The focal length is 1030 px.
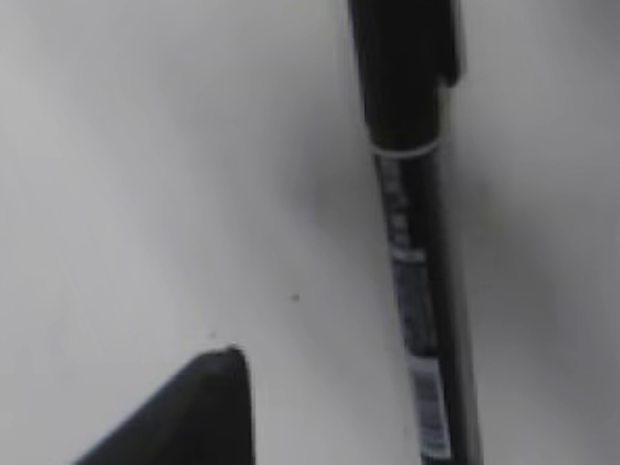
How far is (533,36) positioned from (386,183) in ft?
0.10

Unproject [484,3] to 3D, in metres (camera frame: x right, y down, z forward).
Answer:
(0.025, -0.033, 0.144)

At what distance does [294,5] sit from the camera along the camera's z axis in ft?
0.48

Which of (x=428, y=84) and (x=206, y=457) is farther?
(x=428, y=84)

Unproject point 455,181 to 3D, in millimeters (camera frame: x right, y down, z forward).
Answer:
(23, -8, 160)

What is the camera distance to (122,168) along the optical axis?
165mm

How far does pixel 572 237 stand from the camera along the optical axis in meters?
0.16

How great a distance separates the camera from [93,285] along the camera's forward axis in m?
0.18

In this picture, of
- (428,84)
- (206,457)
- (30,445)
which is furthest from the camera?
(30,445)

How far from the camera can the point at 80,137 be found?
163 millimetres

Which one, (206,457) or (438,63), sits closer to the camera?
(206,457)

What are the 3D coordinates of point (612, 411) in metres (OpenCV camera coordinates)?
(0.054, 0.032, 0.182)

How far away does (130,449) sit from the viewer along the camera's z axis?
0.10 meters

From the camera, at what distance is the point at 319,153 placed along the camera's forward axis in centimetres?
16.0

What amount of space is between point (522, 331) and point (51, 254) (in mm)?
78

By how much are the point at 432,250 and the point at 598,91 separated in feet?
0.12

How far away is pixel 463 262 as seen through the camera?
0.17 m

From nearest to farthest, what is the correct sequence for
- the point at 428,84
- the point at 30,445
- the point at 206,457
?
the point at 206,457 → the point at 428,84 → the point at 30,445

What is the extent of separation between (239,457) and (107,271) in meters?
0.07

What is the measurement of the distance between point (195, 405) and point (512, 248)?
0.247 feet

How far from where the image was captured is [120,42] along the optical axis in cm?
15.4

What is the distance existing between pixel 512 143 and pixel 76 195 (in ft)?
0.23

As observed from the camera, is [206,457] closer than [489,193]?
Yes
